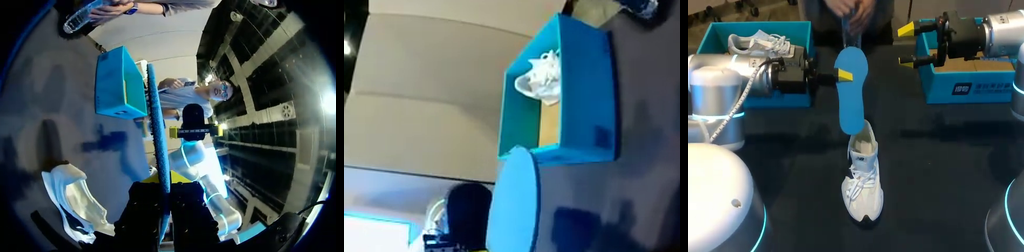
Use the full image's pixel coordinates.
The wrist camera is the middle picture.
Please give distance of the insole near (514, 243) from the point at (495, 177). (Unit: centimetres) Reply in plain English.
Looks like 175.2 cm.
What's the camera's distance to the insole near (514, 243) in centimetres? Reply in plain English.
About 19.8 cm.
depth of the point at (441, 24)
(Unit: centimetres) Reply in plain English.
I'd estimate 213.1 cm.
